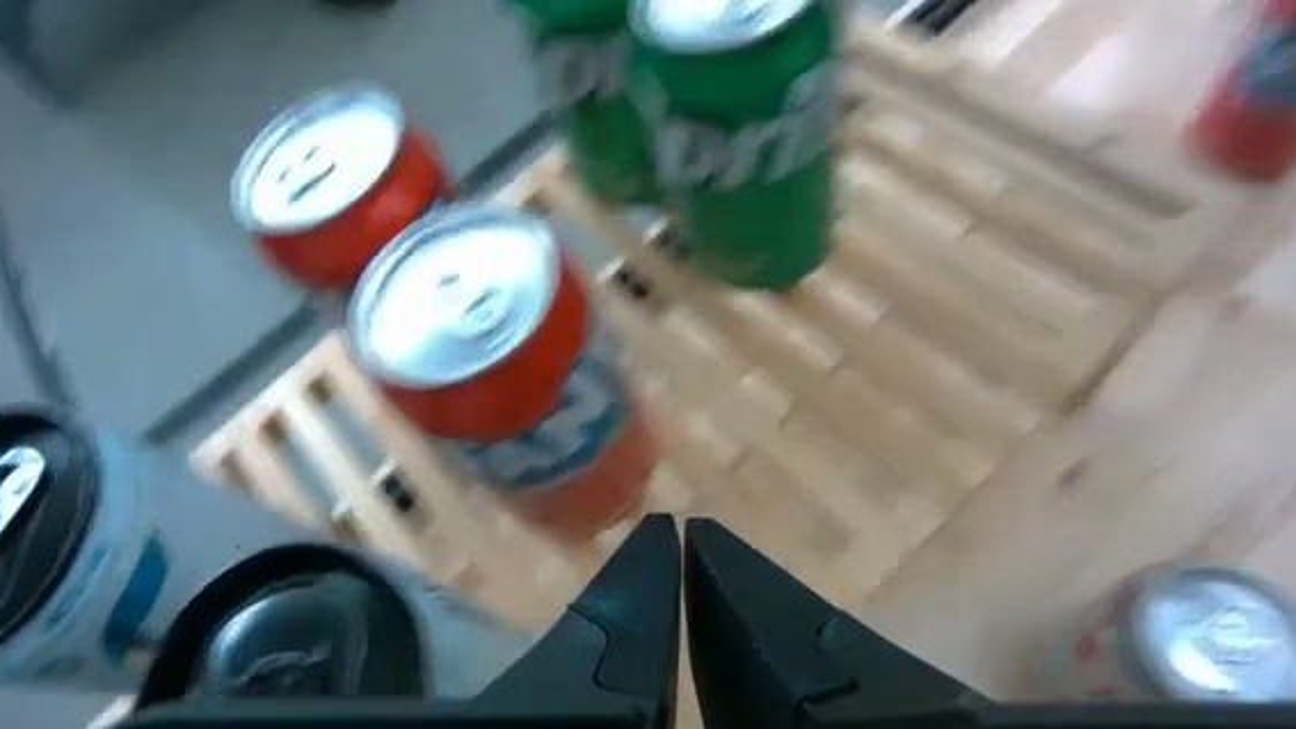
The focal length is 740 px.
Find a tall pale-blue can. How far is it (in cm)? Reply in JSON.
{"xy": [1, 549], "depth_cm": 14.4}
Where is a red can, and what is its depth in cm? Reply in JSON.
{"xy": [488, 353], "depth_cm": 17.8}
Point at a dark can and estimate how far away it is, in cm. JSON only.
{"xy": [289, 652], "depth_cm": 12.0}
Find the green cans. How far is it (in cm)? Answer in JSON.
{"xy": [732, 115], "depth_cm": 21.6}
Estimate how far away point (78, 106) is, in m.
2.357
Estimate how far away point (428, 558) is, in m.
0.295
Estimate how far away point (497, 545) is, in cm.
28.8
